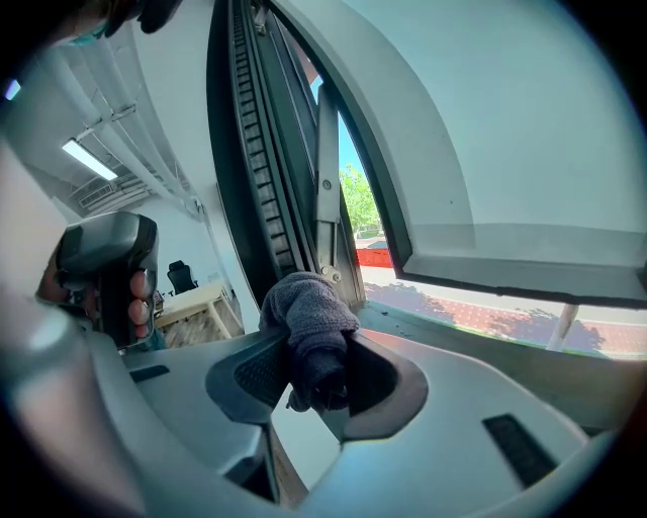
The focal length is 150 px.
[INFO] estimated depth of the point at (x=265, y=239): 15.3 centimeters
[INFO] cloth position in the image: (x=308, y=315)
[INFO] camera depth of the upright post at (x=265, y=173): 14.3 centimeters
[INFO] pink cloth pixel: not visible
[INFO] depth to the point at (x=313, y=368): 7.3 centimeters
